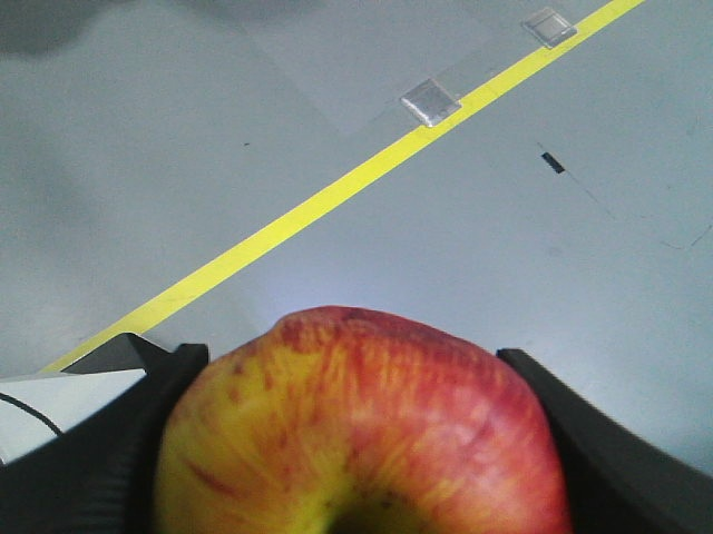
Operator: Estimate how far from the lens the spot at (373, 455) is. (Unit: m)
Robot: 0.082
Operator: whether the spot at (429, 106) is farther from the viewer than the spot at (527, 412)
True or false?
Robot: true
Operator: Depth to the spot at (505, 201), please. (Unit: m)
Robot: 1.285
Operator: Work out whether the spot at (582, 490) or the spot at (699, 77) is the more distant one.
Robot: spot at (699, 77)
